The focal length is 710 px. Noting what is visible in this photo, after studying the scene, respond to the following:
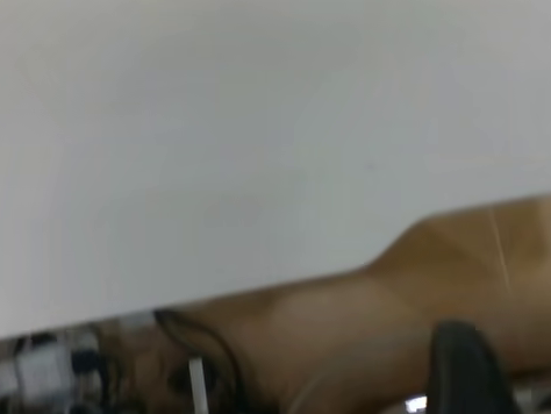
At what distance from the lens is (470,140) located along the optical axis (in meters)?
0.446

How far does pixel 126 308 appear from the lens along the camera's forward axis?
1.404 ft

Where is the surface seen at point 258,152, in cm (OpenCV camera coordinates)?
(-1.0, -3.4, 44.2)

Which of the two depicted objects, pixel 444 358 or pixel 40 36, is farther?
pixel 40 36

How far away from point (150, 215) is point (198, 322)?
0.523ft

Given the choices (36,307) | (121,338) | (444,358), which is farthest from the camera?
(121,338)

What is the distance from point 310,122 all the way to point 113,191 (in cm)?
12.8

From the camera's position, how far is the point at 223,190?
0.438 m

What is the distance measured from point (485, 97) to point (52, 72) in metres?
0.269

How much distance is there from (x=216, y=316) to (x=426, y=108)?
238mm

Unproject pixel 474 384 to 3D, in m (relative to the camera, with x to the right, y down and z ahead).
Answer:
(0.028, 0.025, 0.099)

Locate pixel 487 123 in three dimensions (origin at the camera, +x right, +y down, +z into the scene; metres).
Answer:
(0.134, -0.053, 0.447)

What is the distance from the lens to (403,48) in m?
0.452

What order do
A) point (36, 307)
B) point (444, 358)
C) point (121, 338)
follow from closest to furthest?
point (444, 358) → point (36, 307) → point (121, 338)

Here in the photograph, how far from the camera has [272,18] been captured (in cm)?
45.2

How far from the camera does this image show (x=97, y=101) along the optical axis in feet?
1.450

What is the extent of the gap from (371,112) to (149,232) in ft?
0.513

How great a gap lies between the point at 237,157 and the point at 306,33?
0.091 metres

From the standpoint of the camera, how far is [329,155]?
1.453 feet

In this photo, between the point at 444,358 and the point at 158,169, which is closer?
the point at 444,358

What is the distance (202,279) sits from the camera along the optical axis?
0.431m

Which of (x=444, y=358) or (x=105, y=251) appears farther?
(x=105, y=251)

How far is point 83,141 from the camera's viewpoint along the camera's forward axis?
43.9cm
